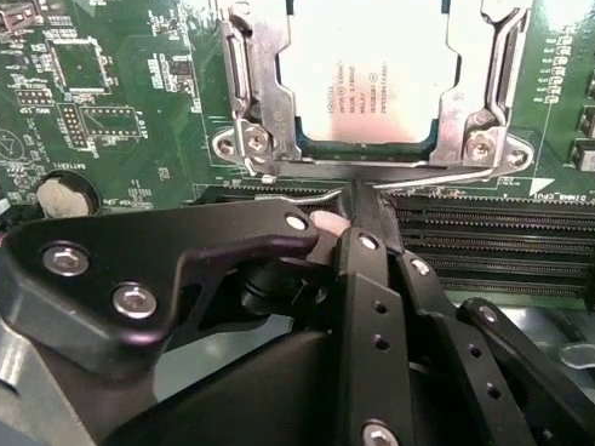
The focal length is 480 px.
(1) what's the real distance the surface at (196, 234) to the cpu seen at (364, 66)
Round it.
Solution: 7 centimeters
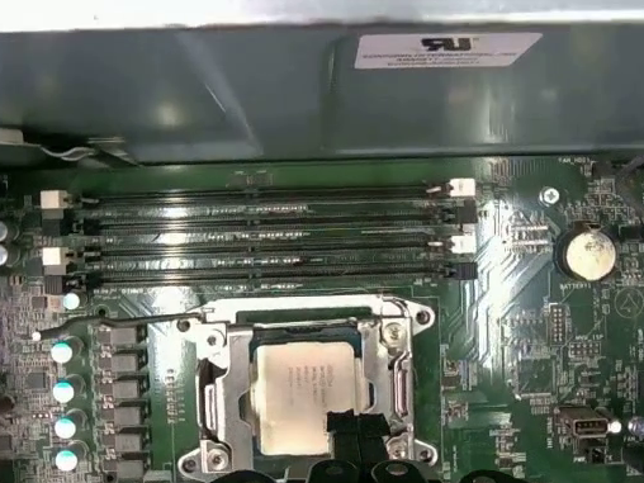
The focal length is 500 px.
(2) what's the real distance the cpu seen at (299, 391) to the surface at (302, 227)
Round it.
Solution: 6 centimeters
